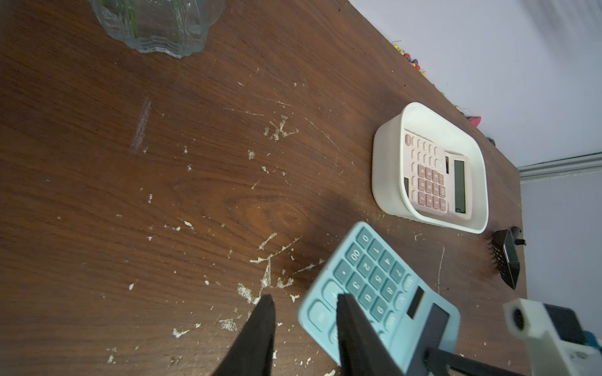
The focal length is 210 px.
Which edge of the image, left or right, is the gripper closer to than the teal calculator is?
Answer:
Left
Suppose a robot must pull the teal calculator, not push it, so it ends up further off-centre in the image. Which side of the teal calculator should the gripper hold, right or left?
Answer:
Right
